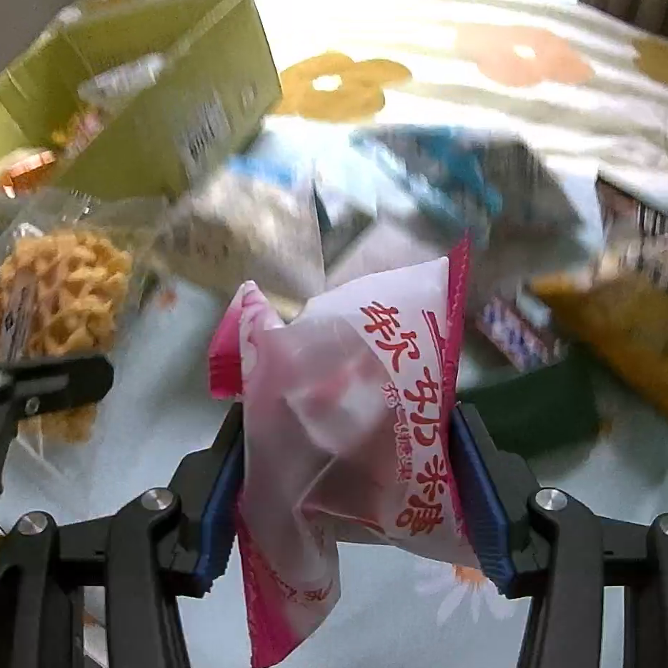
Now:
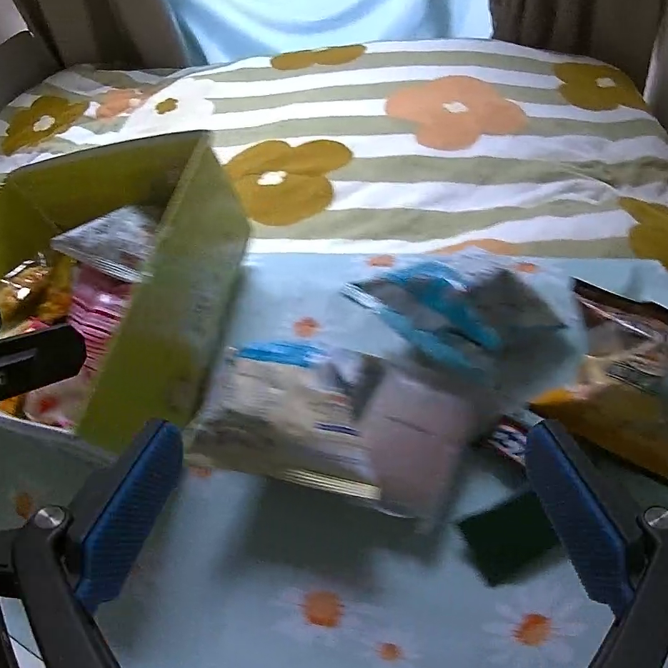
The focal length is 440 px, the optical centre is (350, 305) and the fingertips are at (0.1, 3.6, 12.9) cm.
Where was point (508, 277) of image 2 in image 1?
[524, 150]
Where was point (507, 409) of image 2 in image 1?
[501, 291]
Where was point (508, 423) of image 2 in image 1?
[498, 301]
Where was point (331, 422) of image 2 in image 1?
[294, 239]
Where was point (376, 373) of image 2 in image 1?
[364, 222]
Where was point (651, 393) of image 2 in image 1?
[667, 295]
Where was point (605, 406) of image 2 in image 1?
[610, 304]
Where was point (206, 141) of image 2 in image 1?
out of view
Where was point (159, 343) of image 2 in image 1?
[149, 143]
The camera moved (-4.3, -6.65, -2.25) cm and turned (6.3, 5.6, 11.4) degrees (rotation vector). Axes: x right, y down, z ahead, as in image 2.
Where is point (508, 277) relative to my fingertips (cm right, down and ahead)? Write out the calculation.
Same point in image 1: (524, 150)
Lens distortion: too large to triangulate
Depth by eye ≈ 28.6 cm
Right of the camera ≈ 10.7 cm
Down from the camera ≈ -1.9 cm
From the fingertips = (right, down, depth) − fingertips = (10.7, -1.9, 28.6) − (0.1, 3.6, 12.9) = (10.6, -5.5, 15.7) cm
Between the fingers? no
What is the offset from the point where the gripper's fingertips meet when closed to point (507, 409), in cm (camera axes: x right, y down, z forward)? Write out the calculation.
Same point in image 1: (501, 291)
Lens distortion: too large to triangulate
Depth by eye ≈ 28.3 cm
Right of the camera ≈ 10.8 cm
Down from the camera ≈ 7.2 cm
From the fingertips = (right, down, depth) − fingertips = (10.8, 7.2, 28.3) − (0.1, 3.6, 12.9) = (10.7, 3.6, 15.4) cm
Between the fingers? no
